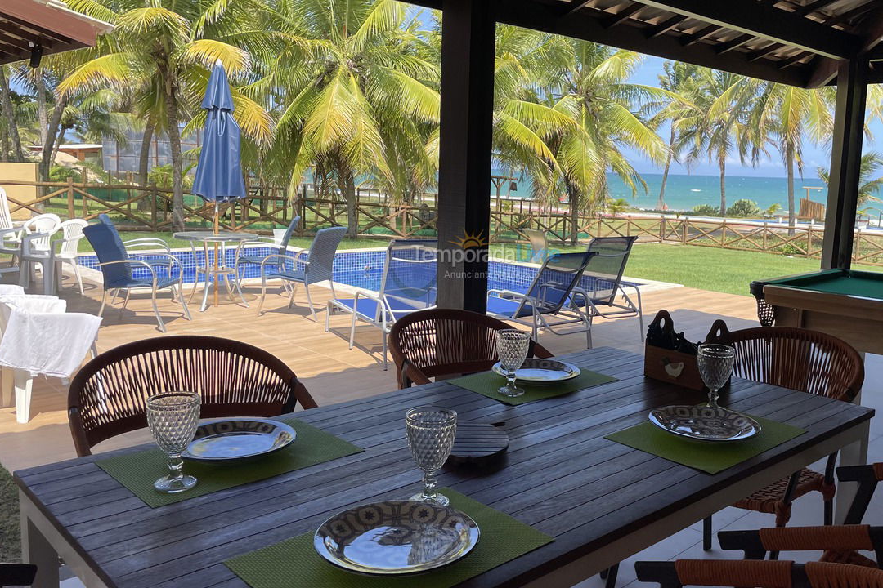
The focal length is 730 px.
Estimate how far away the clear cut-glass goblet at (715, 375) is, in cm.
180.4
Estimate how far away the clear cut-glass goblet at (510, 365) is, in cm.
187.9
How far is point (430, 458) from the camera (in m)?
1.224
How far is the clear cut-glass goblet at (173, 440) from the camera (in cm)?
126.2
